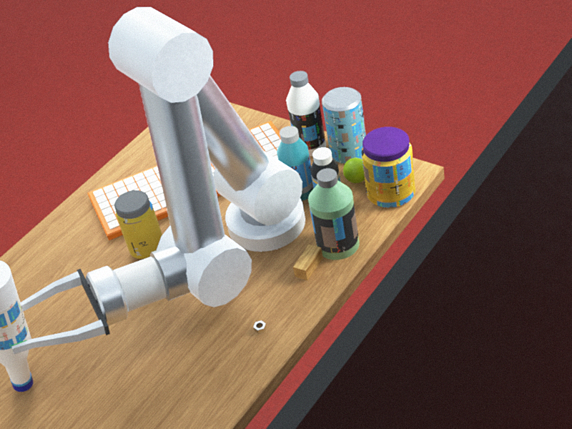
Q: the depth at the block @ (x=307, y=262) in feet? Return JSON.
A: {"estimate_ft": 4.9}
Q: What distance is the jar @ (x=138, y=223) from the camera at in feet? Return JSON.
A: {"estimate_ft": 5.0}
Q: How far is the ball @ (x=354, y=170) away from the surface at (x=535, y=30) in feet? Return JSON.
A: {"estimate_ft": 6.9}
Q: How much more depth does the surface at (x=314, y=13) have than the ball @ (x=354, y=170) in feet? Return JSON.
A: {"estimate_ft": 7.1}
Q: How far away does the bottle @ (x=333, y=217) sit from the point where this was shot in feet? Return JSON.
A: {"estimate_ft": 4.8}
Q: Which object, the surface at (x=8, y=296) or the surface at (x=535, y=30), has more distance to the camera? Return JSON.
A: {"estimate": "surface at (x=535, y=30)"}
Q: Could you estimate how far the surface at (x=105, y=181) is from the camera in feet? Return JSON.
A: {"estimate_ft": 5.8}
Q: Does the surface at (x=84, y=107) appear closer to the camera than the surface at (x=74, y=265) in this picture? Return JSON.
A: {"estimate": false}
